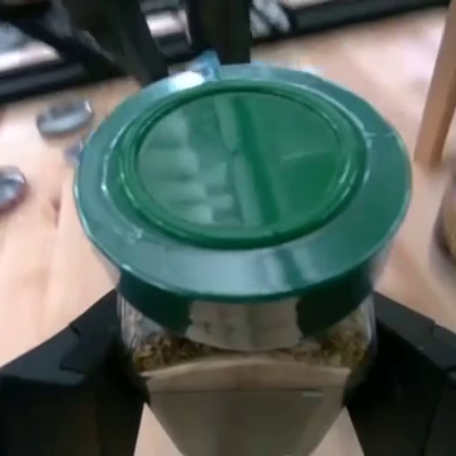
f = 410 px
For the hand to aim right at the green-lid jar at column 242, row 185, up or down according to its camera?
up
